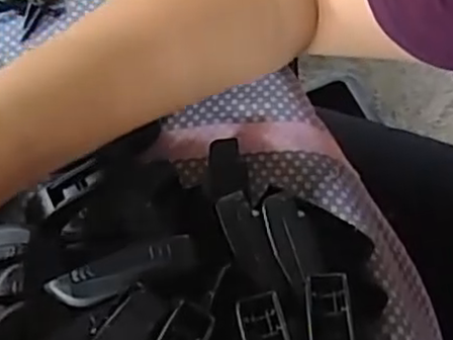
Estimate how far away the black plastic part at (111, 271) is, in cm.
25.0
